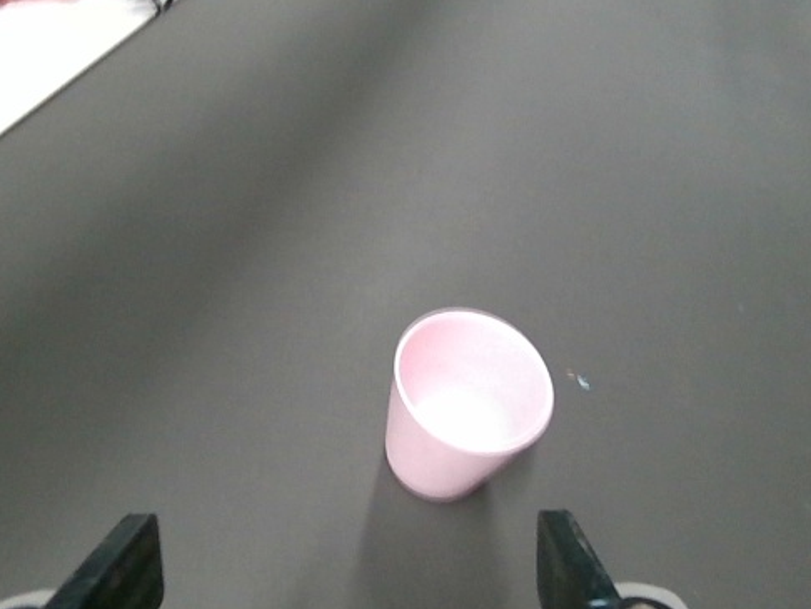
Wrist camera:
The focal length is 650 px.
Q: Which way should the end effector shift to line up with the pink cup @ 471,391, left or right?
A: right
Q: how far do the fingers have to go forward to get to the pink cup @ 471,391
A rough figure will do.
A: 18cm
